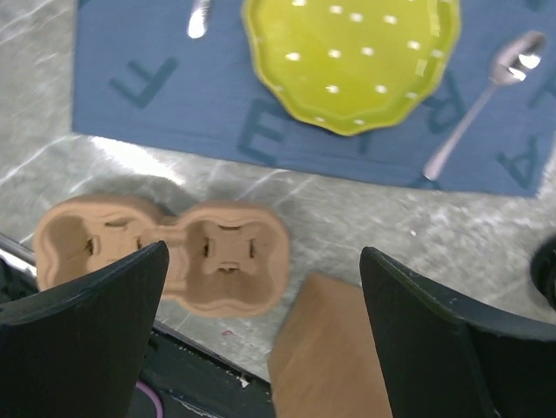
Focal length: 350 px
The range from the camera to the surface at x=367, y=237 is 0.392m.
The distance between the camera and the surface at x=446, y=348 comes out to 0.073m.
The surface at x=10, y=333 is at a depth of 0.062m.
